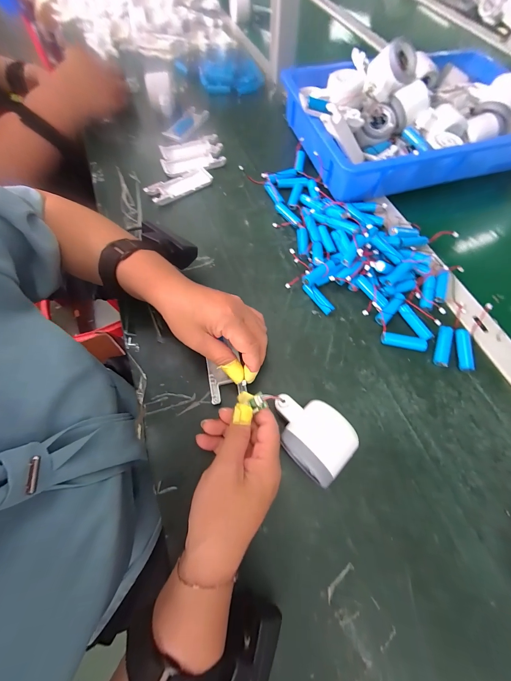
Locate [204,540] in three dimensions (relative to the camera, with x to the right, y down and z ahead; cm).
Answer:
(-3.4, 13.7, 19.8)

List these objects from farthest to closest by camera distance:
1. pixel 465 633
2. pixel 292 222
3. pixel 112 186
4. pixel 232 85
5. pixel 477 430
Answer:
pixel 232 85
pixel 112 186
pixel 292 222
pixel 477 430
pixel 465 633

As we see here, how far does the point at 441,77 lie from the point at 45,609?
85.2cm

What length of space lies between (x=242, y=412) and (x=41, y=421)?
0.164 metres

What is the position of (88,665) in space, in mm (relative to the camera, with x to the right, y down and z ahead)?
(-201, 390, 366)

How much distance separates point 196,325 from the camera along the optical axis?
256 mm

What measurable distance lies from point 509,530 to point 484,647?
3.64 inches

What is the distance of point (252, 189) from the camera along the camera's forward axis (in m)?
0.428

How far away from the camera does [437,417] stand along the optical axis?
11.45 inches

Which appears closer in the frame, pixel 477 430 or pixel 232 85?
pixel 477 430

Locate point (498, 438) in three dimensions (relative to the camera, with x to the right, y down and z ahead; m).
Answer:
(0.266, 0.104, 0.281)

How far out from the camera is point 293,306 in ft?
1.148

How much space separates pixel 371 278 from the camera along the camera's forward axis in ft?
1.113

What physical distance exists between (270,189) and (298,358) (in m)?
0.286

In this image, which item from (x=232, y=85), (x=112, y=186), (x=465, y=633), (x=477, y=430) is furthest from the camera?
(x=232, y=85)

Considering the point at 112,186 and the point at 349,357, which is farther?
the point at 112,186

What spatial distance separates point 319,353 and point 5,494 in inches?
11.42

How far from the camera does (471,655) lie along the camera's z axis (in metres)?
0.225

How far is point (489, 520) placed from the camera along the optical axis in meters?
0.255

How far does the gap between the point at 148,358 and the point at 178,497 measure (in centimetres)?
15.3

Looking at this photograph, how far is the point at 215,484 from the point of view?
0.213m

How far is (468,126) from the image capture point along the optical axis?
1.281 ft

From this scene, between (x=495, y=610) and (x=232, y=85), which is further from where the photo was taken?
(x=232, y=85)
